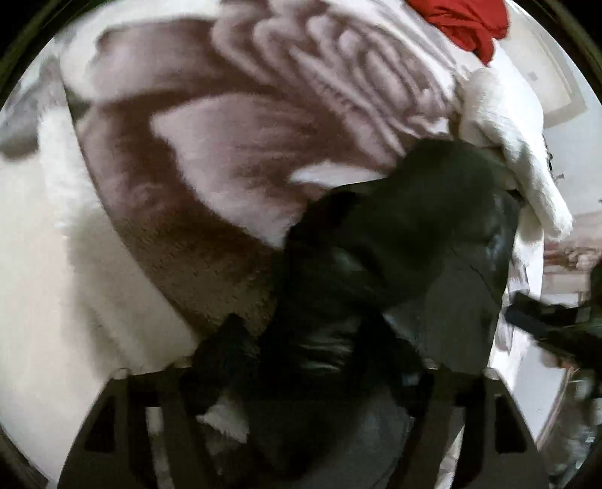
Q1. What distance is the spot at pixel column 154, row 164 from the camera at? [mm]
A1. 99 millimetres

Q2. Estimate the camera's range to the spot at pixel column 203, row 152. [mm]
A2. 110 millimetres

Q3. Which lies at the greater depth: the spot at pixel column 212, row 305 or the spot at pixel column 313, row 104?
A3. the spot at pixel column 313, row 104

Q4. From where this photo was taken, how far away is the spot at pixel column 257, row 194? [mm]
A4. 121 millimetres

Q5. What's the distance to the spot at pixel column 170, row 346 from the camera position? [mm]
A5. 94 millimetres

Q6. Is the spot at pixel column 303, row 66 less than 70 millimetres out from the lens? Reply YES or NO.
A6. NO

